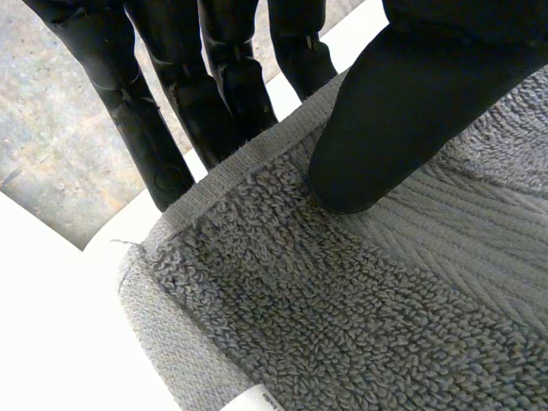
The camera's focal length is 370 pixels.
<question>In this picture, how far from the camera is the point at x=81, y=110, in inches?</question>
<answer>20.4 inches</answer>
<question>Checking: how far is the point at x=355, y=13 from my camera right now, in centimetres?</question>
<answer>55.7 centimetres</answer>
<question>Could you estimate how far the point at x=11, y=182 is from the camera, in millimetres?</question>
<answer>526 millimetres</answer>
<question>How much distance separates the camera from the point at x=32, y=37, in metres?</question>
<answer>0.472 metres</answer>
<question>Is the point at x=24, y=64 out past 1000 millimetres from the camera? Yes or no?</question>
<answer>no</answer>
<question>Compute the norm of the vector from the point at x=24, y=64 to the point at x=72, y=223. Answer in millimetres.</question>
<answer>230 millimetres</answer>
